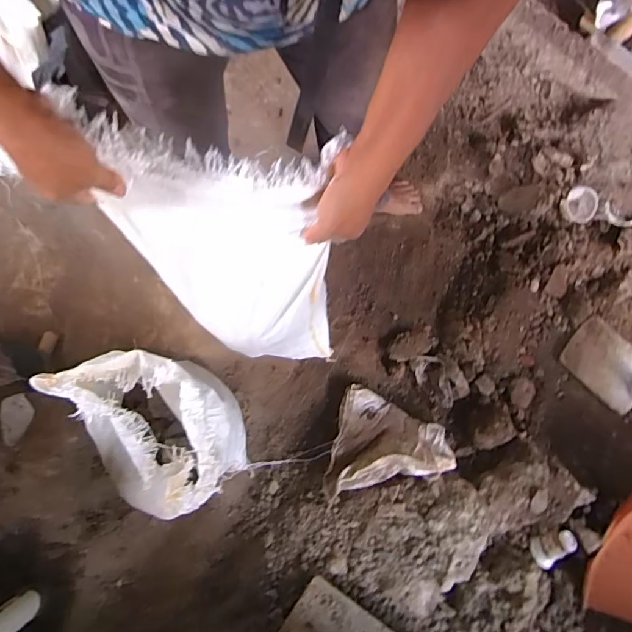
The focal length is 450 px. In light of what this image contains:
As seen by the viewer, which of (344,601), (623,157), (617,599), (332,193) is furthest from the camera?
(623,157)

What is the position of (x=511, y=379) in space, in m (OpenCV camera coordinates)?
(0.484, 0.156, 1.123)

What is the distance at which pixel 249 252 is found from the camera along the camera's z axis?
57.7 cm

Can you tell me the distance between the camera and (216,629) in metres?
0.94

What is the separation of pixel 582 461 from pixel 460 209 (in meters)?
0.69

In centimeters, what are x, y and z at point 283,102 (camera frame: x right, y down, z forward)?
(-9.1, -60.7, 127.7)

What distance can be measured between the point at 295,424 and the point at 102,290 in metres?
0.60

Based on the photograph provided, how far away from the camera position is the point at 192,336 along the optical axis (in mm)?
1142

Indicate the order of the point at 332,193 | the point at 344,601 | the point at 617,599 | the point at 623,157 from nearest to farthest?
the point at 332,193
the point at 344,601
the point at 617,599
the point at 623,157

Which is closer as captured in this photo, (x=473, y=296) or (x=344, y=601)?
(x=344, y=601)

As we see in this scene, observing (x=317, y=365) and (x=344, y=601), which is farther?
(x=317, y=365)

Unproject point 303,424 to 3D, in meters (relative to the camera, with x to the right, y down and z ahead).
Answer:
(-0.030, 0.263, 1.091)

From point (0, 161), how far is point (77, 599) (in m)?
1.04

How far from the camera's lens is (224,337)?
2.518 ft

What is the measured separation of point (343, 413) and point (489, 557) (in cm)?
44.1

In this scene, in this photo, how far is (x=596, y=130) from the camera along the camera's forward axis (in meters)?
1.22

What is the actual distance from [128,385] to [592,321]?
115.3cm

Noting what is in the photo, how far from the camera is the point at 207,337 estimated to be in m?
1.15

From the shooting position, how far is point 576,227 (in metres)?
1.18

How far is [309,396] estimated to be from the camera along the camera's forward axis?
111.4 centimetres

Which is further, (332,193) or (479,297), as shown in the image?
(479,297)

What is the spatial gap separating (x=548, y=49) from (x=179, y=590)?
163.0 cm

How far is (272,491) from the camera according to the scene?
3.385ft
